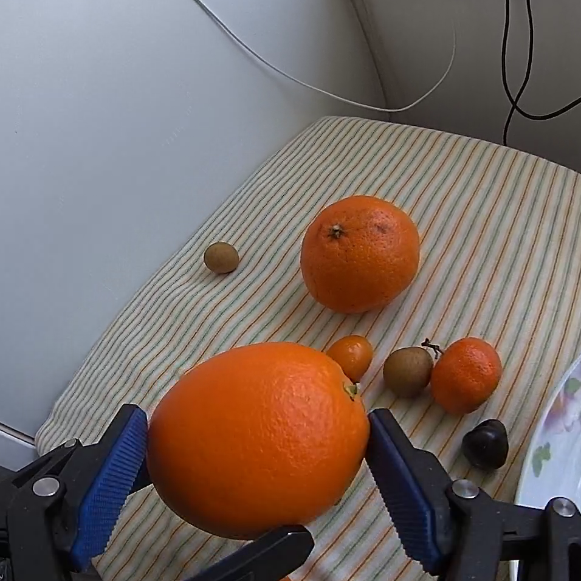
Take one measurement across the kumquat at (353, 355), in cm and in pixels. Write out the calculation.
Real size ≈ 2.2 cm
Opposite edges: (338, 340), (368, 369)
Size in the image = √((368 − 338)² + (369 − 340)²) = 42 px
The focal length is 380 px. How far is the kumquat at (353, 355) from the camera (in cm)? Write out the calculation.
Distance from the camera = focal length × real size ÷ size in the image = 380 × 2.2 ÷ 42 = 19.9 cm
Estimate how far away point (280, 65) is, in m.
0.325
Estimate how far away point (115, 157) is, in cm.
27.0
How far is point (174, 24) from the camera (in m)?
0.241
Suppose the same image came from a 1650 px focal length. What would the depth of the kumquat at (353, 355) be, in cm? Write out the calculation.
Distance from the camera = focal length × real size ÷ size in the image = 1650 × 2.2 ÷ 42 = 86.4 cm
